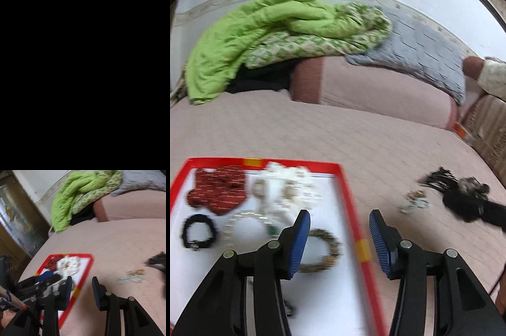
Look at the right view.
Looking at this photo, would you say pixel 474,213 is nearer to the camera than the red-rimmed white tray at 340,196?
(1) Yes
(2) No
1
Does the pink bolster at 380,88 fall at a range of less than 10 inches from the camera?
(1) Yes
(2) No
2
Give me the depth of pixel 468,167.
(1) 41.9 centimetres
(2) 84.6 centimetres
1
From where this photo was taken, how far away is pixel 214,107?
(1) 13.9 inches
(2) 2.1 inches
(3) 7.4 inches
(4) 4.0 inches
1
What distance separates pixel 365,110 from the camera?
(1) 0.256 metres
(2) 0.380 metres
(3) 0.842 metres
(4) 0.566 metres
4
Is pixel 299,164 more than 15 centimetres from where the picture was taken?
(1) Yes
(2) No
1
